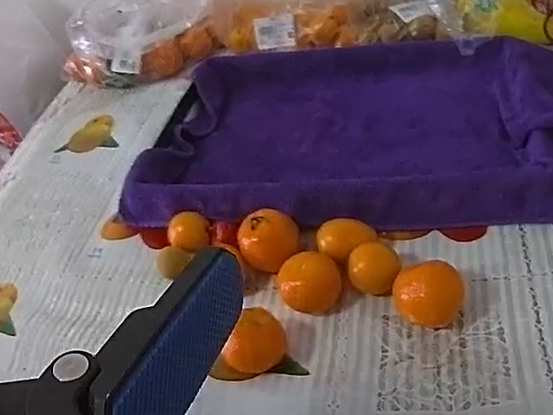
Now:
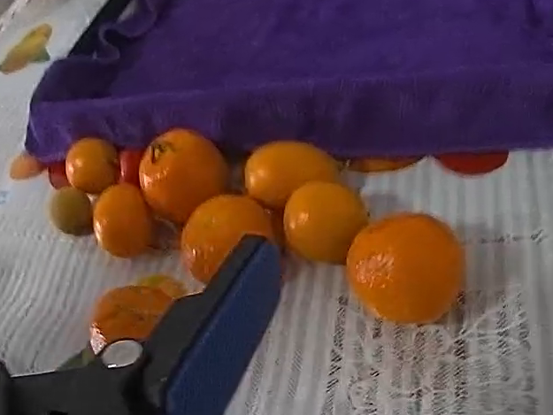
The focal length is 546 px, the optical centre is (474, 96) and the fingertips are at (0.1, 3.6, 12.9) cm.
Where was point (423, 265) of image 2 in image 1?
[442, 289]
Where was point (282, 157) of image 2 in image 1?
[342, 228]
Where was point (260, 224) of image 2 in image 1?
[333, 270]
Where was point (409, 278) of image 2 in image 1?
[434, 296]
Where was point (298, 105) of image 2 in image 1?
[350, 196]
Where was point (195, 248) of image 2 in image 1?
[287, 285]
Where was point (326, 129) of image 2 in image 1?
[368, 211]
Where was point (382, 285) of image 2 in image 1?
[418, 300]
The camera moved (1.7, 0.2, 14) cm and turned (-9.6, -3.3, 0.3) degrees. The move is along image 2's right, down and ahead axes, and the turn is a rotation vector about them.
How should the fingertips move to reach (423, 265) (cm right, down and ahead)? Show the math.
Same point in image 1: (442, 289)
Lens distortion: too large to triangulate
Estimated depth ≈ 17.9 cm
Right of the camera ≈ -1.8 cm
Down from the camera ≈ 5.7 cm
Offset = (right, down, depth) − fingertips = (-1.8, 5.7, 17.9) − (0.1, 3.6, 12.9) = (-1.9, 2.1, 5.0) cm
Between the fingers? no
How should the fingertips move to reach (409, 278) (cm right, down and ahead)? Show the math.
Same point in image 1: (434, 296)
Lens distortion: too large to triangulate
Estimated depth ≈ 17.7 cm
Right of the camera ≈ -2.2 cm
Down from the camera ≈ 6.2 cm
Offset = (right, down, depth) − fingertips = (-2.2, 6.2, 17.7) − (0.1, 3.6, 12.9) = (-2.3, 2.6, 4.8) cm
Between the fingers? no
